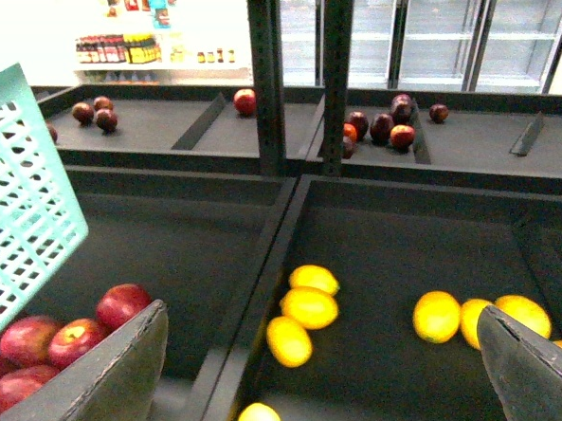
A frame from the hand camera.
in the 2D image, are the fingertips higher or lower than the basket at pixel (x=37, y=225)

Lower.

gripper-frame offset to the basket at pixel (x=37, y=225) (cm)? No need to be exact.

26 centimetres to the left, then 11 centimetres down, then 25 centimetres forward.

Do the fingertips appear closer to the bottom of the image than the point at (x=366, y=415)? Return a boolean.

False.

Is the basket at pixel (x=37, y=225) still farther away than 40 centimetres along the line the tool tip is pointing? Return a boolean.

False

